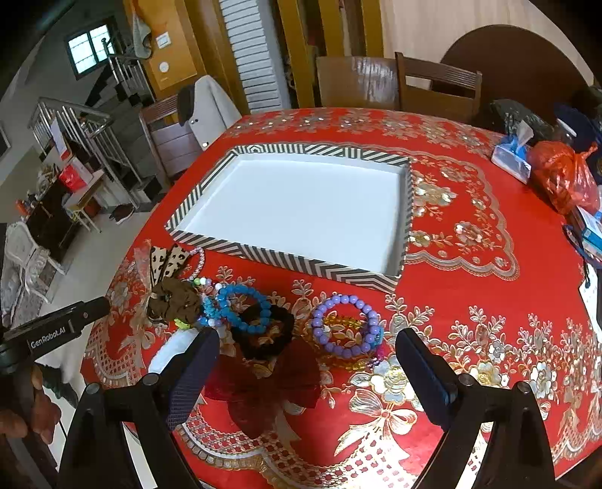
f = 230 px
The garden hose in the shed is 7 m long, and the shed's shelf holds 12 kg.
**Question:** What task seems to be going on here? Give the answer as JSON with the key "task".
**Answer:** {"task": "picking up hair accessories and beaded loops from the table, likely to place them in the tray"}

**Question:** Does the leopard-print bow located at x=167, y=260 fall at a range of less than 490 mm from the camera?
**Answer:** Yep

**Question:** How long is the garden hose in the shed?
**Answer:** 7 m

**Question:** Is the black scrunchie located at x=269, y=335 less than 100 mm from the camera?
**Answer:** Nope

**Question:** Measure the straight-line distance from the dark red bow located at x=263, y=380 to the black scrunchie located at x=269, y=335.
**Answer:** 49 mm

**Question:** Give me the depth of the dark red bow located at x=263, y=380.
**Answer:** 201 mm

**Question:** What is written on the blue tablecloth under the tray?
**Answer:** The tablecloth is red, with floral patterns.

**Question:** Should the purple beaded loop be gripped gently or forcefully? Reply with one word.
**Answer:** Gently

